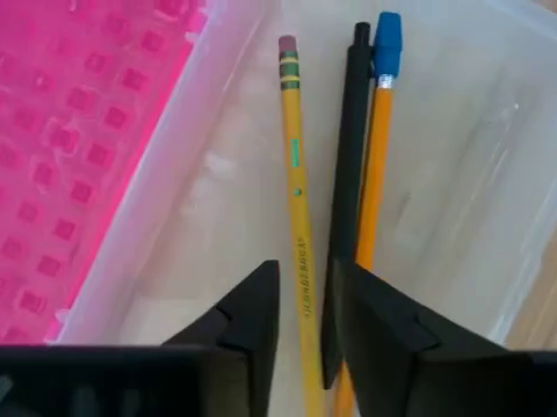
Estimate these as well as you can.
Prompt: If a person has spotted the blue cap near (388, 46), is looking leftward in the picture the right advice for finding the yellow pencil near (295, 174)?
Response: yes

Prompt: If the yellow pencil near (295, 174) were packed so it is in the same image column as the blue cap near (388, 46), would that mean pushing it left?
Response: no

